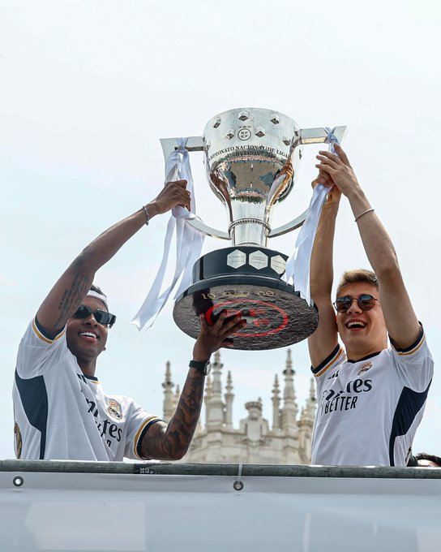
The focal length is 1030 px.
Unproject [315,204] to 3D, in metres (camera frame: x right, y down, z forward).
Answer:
(0.41, -0.31, 4.40)

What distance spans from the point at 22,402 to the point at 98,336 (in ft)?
1.78

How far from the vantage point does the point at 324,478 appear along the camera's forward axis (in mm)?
3168

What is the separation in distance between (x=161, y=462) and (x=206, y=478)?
15 cm

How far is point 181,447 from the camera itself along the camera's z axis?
4.43 metres

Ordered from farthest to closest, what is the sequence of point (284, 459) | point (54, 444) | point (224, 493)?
point (284, 459), point (54, 444), point (224, 493)

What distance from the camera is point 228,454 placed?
4700cm

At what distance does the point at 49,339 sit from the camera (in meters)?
4.11

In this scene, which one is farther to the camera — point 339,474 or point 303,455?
point 303,455

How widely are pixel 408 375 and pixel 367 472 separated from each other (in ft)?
3.39

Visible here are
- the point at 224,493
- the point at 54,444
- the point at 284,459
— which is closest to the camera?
the point at 224,493

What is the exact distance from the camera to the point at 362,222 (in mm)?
4195

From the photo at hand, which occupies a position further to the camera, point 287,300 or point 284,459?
point 284,459

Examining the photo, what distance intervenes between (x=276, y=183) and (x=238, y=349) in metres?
0.75

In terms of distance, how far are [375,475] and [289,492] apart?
0.27 meters

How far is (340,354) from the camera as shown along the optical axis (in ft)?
15.2

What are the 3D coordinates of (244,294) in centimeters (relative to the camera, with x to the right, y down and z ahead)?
(9, 7, 402)

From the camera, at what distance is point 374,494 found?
10.3ft

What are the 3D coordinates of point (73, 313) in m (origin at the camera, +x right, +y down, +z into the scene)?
(-0.60, 0.15, 4.23)

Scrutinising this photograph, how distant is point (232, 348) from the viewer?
443 centimetres

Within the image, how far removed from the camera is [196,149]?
4871mm

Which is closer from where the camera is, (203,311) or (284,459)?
(203,311)

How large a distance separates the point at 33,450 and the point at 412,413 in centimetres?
150
